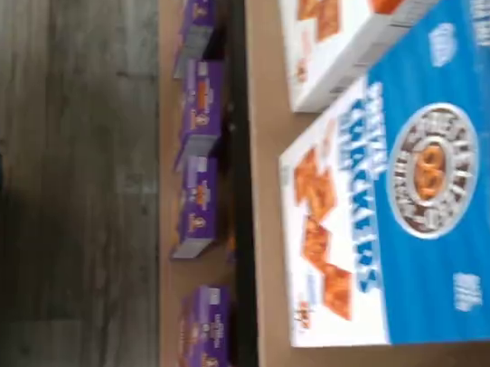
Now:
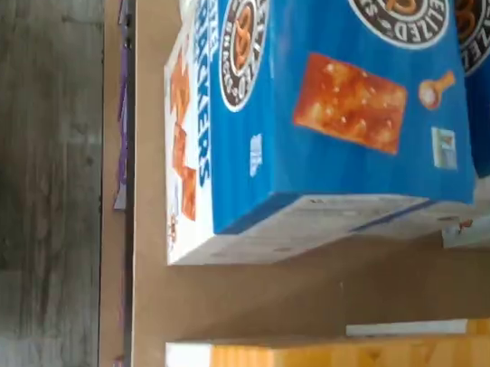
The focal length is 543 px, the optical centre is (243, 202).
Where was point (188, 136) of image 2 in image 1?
[334, 236]
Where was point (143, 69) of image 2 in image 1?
[260, 158]
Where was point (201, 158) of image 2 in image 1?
[360, 265]
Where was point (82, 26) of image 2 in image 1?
[136, 82]
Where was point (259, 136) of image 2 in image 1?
[472, 275]
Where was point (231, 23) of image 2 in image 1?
[408, 153]
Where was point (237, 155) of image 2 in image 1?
[431, 281]
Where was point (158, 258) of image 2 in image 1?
[281, 340]
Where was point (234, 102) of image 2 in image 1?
[419, 229]
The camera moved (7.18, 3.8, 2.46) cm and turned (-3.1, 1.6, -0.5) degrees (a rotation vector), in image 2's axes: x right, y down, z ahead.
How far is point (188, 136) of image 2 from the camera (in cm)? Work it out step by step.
Same point in image 1: (334, 236)
Lens distortion: small
With the camera's turn undone = (334, 236) rotated by (3.1, -1.6, 0.5) degrees = (318, 207)
Parallax in x = 318 - 188 = 130 px
Pixels from centre = 318 - 243 = 75 px
Depth = (focal length · move right - pixels from centre · move ahead) / parallax = (543 · 7.18 - 75 · 2.46) / 130 = (3898.74 - 184.5) / 130 = 3714.24 / 130 = 28.6 cm
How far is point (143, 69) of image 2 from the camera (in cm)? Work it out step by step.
Same point in image 1: (260, 158)
Lens distortion: small
With the camera's turn undone = (260, 158) rotated by (3.1, -1.6, 0.5) degrees = (245, 128)
Parallax in x = 245 - 143 = 102 px
Pixels from centre = 245 - 243 = 2 px
Depth = (focal length · move right - pixels from centre · move ahead) / parallax = (543 · 7.18 - 2 · 2.46) / 102 = (3898.74 - 4.92) / 102 = 3893.82 / 102 = 38.2 cm
